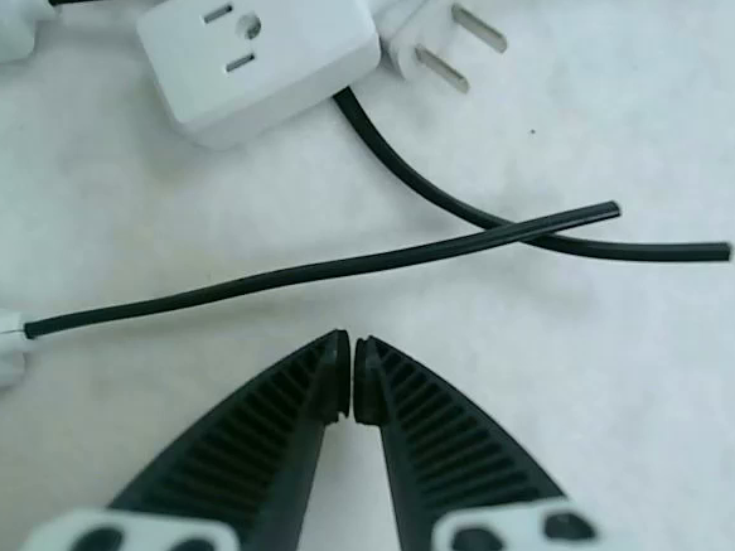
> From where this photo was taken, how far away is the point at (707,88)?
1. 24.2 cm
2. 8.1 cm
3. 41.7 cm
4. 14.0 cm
4
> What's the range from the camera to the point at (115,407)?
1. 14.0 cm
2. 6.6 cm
1
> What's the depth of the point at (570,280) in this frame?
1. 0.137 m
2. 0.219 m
1
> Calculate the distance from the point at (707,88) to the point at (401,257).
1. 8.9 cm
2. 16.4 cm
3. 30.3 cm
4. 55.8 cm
1
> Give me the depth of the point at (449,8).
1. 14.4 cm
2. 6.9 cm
1
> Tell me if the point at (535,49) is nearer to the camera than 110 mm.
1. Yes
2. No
2
